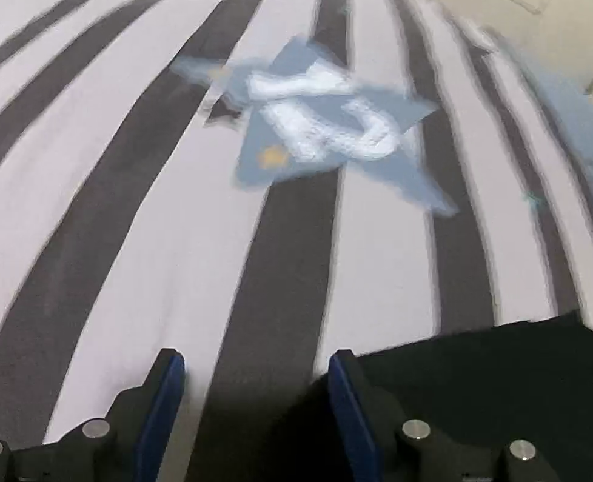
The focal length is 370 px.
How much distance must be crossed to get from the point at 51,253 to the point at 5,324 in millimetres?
42

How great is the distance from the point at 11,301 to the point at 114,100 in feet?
0.490

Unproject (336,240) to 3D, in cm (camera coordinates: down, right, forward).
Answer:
(0.0, 2.0, 19.0)

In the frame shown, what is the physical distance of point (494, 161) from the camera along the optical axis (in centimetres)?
27.5

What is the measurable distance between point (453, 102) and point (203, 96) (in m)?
0.229

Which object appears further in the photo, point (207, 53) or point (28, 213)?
point (207, 53)

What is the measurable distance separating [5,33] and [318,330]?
1.366 ft

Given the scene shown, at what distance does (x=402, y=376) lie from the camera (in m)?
0.149

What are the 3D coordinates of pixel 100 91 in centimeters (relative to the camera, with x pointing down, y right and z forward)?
(-10.6, -13.3, 21.8)

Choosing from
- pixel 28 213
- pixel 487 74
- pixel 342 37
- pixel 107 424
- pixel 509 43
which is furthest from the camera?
pixel 509 43

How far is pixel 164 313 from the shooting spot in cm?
14.8

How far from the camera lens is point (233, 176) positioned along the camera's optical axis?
0.199m

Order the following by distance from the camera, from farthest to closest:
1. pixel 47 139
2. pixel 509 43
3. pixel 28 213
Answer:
pixel 509 43
pixel 47 139
pixel 28 213

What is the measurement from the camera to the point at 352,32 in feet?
1.149

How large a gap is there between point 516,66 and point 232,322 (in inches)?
22.94

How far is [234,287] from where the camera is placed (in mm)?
163

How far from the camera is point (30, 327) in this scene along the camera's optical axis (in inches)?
4.99

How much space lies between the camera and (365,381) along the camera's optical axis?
0.328ft

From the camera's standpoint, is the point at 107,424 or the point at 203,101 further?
the point at 203,101

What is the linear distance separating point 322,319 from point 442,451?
99 millimetres

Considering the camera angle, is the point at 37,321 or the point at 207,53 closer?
the point at 37,321

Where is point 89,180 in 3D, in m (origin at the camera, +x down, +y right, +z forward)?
(-0.034, -0.110, 0.176)

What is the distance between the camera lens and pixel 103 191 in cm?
17.5
